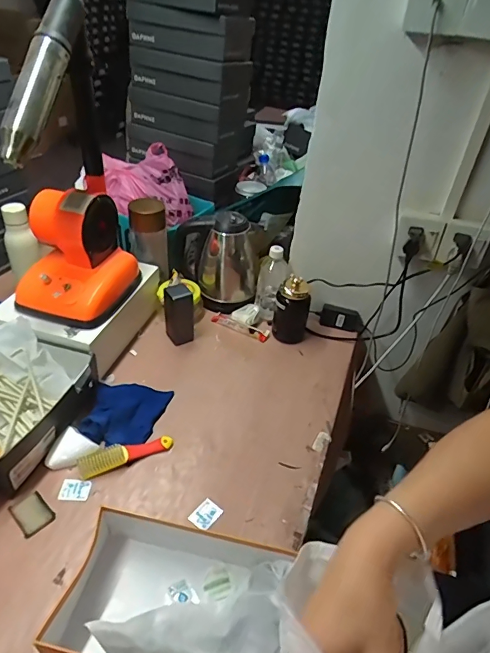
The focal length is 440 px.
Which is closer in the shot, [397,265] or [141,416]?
[141,416]

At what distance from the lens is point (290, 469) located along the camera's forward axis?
0.768 m

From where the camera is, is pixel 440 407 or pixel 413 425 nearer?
pixel 440 407

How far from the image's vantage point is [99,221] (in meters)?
0.845

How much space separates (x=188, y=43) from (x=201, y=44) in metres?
0.045

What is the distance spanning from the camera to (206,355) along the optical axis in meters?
0.977

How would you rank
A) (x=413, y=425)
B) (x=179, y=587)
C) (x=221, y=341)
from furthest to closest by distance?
(x=413, y=425)
(x=221, y=341)
(x=179, y=587)

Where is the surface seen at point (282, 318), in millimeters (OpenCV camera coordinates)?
(88, -18, 1035)

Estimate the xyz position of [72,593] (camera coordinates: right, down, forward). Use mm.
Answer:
(-208, 322, 531)

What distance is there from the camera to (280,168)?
4.562 feet

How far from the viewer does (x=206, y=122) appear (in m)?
1.157

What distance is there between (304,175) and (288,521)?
0.672m

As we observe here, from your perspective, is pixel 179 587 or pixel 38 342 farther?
pixel 38 342

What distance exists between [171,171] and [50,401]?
645mm

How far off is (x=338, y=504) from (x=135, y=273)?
0.790 meters

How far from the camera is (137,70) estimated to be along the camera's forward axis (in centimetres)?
119.6

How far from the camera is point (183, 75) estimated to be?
44.74 inches

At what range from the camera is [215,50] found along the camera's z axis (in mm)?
1064

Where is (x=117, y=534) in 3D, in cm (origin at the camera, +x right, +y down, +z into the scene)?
(-18.8, 30.8, 65.3)

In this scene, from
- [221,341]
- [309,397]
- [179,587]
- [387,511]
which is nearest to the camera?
[387,511]

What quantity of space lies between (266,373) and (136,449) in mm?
313

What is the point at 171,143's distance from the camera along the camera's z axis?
4.062 feet

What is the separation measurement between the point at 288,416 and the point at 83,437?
1.240 ft
